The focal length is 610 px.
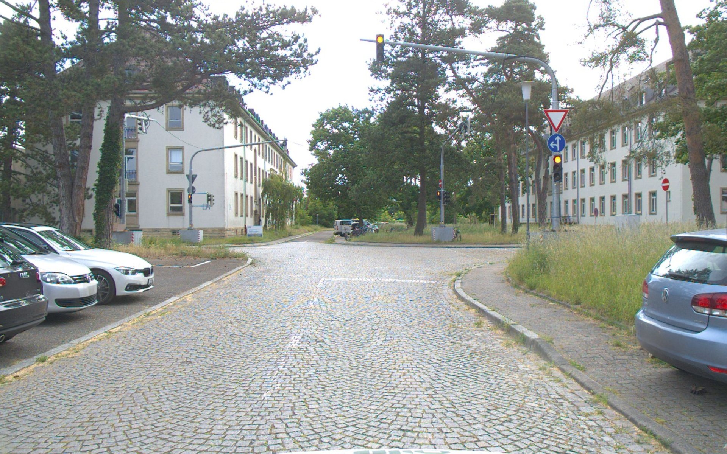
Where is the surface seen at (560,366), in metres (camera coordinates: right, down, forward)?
(2.12, 1.51, 6.78)

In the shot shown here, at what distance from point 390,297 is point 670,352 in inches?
295

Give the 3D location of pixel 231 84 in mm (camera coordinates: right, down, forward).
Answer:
(-5316, -5137, 23632)

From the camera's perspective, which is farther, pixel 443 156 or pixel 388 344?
pixel 443 156

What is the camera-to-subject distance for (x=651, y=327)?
5.81 m

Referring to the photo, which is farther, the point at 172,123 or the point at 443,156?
the point at 172,123

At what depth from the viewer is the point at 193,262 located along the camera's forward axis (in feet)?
74.5

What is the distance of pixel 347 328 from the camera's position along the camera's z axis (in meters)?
8.80

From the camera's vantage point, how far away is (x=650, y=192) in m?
59.7

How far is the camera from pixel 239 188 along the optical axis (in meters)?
59.3

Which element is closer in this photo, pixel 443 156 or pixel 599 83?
pixel 599 83

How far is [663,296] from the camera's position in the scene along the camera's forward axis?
5.73 meters

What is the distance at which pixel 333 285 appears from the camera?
581 inches

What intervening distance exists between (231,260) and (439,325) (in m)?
16.1

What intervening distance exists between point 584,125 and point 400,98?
78.8ft

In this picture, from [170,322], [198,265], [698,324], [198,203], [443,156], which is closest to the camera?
[698,324]

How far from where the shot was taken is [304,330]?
8594mm

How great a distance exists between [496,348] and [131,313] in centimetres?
669

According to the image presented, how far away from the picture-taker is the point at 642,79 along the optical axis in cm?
2223

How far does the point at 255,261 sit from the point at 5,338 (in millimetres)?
18012

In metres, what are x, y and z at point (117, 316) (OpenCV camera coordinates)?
(-4.36, 1.53, 10.56)

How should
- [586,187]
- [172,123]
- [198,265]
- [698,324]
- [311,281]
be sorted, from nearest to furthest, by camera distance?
[698,324] < [311,281] < [198,265] < [172,123] < [586,187]

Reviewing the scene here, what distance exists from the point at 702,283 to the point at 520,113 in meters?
34.5
